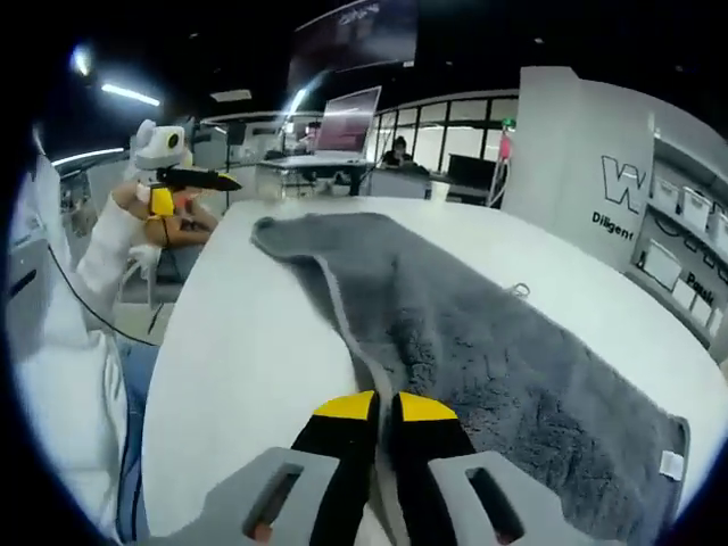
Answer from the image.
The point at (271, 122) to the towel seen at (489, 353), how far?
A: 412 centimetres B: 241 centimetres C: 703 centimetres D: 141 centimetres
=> C
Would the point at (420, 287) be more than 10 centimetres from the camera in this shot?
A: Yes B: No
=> A
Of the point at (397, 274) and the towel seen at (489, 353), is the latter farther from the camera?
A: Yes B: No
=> B
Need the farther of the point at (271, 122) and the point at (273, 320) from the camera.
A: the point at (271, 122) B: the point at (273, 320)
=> A
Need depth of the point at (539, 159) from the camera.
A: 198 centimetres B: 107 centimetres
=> A
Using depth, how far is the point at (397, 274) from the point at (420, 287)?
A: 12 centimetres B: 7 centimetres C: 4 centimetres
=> C
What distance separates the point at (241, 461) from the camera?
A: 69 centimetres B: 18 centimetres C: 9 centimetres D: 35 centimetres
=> C
